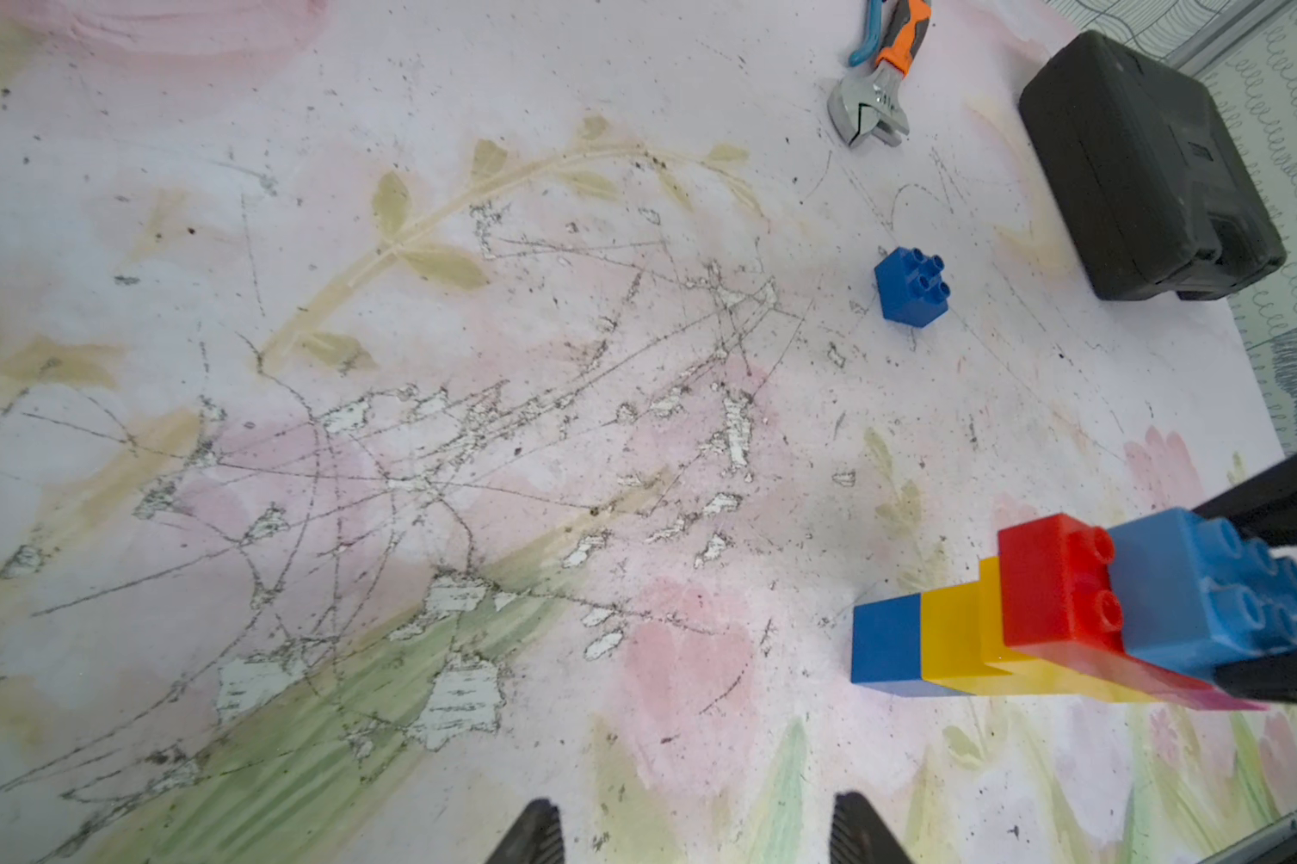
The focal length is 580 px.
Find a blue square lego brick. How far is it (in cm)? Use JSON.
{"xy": [1217, 600], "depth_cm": 13.4}
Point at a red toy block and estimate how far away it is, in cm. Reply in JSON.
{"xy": [1062, 611], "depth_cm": 14.3}
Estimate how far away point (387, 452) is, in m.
0.19
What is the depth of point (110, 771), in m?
0.14
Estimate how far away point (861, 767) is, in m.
0.24
